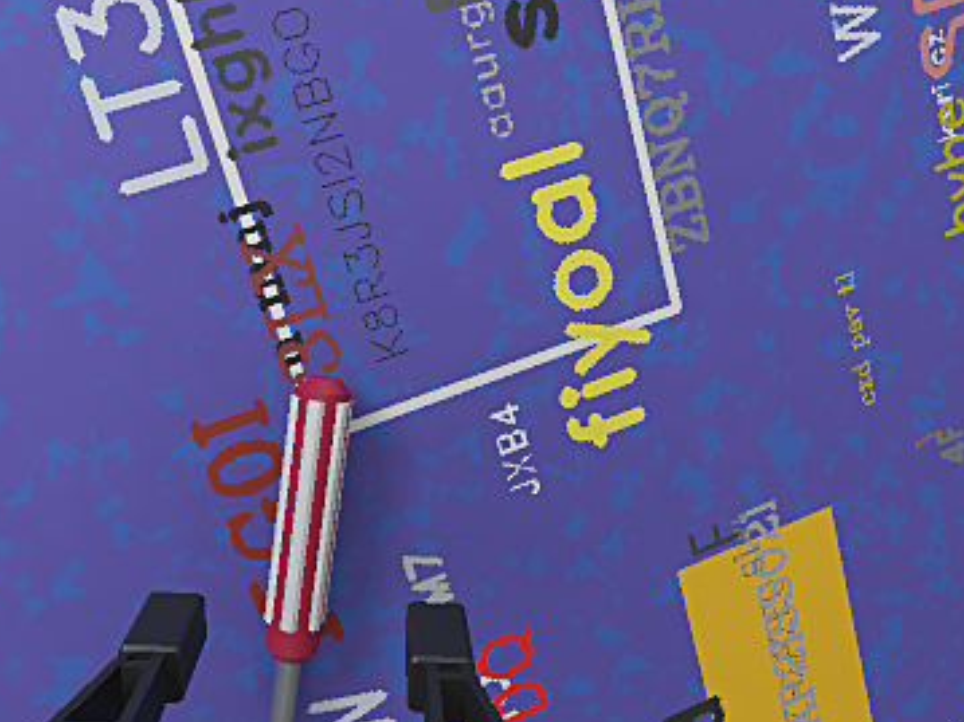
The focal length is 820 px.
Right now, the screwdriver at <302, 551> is 2.9 inches from the gripper tips.
